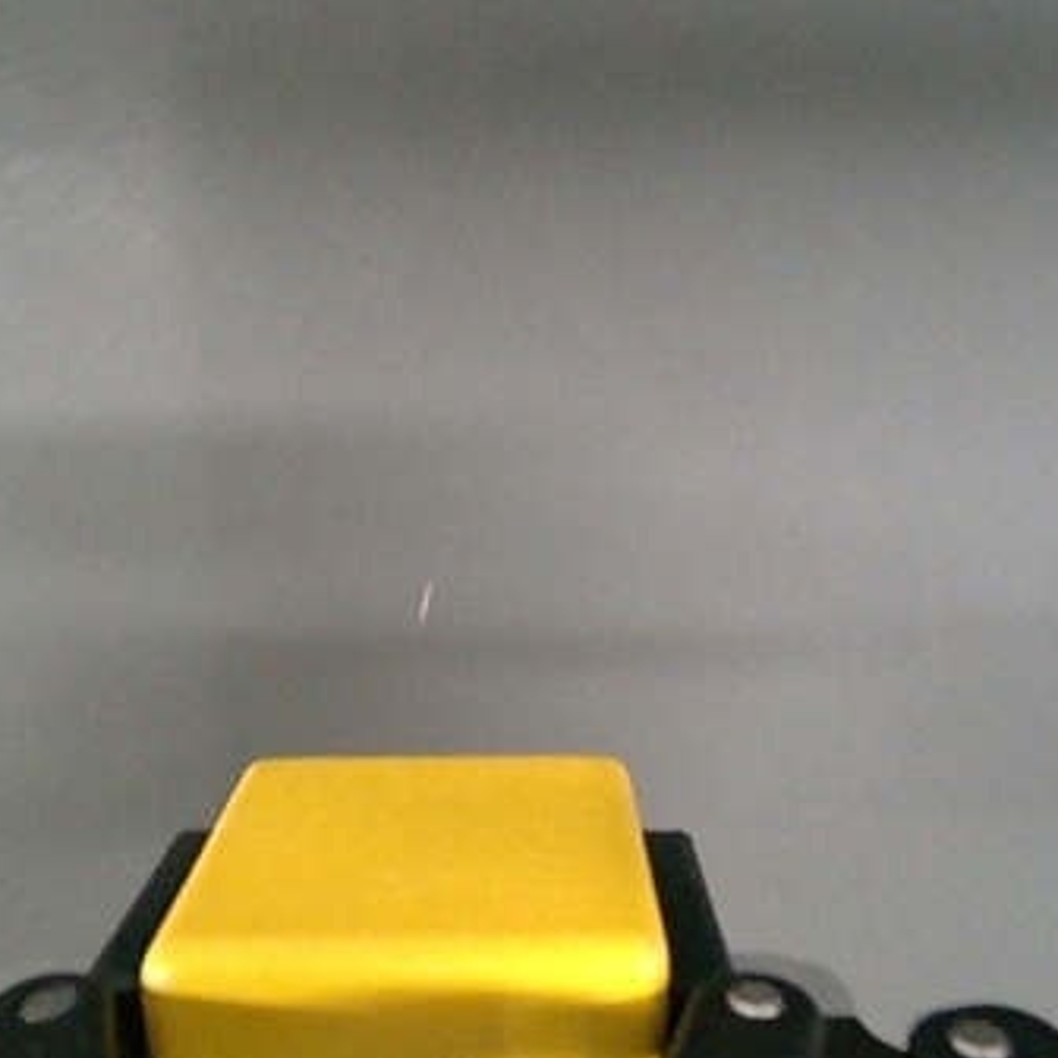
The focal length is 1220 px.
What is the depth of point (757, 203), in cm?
30.4
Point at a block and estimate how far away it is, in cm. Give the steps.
Position in the image: (404, 977)
Endpoints: (143, 993), (665, 993)
Span in pixels = 665 - 143 = 522 px
Actual span ≈ 4.8 cm
Distance = focal length · actual span / span in pixels = 1220 · 4.8 / 522 = 11.2 cm
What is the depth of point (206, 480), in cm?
32.4
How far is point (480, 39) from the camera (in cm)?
30.0
